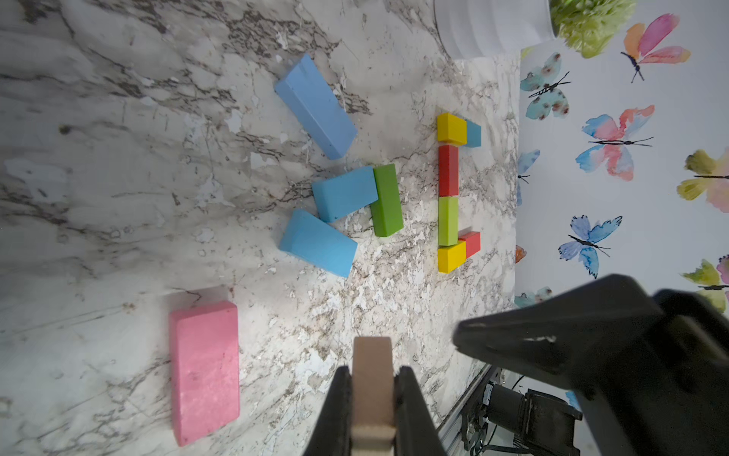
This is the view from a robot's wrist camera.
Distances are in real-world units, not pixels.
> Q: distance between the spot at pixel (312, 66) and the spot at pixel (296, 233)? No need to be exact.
106 mm
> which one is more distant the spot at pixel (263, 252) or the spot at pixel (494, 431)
The spot at pixel (494, 431)
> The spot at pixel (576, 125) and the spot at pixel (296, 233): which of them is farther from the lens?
The spot at pixel (576, 125)
